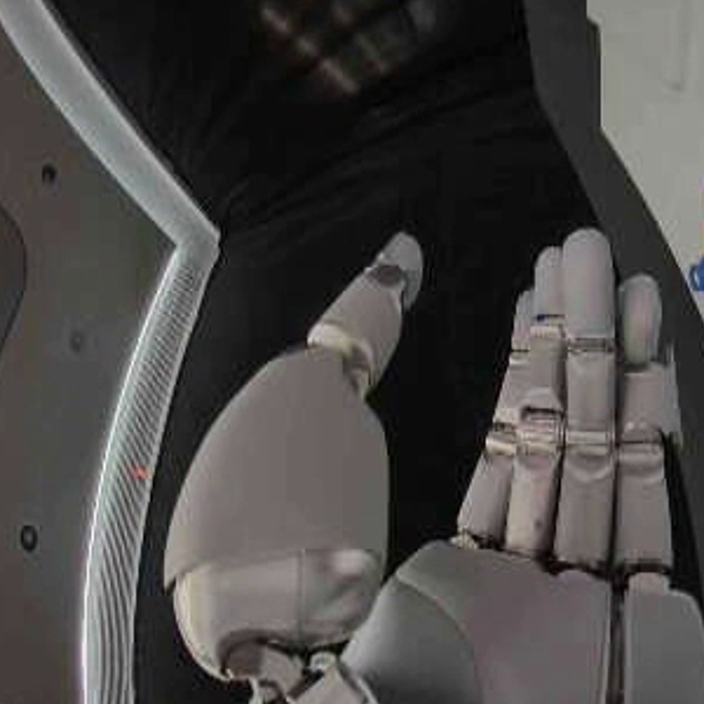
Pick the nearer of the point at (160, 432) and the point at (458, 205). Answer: The point at (458, 205)
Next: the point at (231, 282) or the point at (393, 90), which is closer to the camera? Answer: The point at (393, 90)
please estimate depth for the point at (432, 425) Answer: 74.0 centimeters
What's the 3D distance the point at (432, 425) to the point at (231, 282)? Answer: 120.8 centimeters
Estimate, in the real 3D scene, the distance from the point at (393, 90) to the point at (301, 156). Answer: 49.0 centimeters
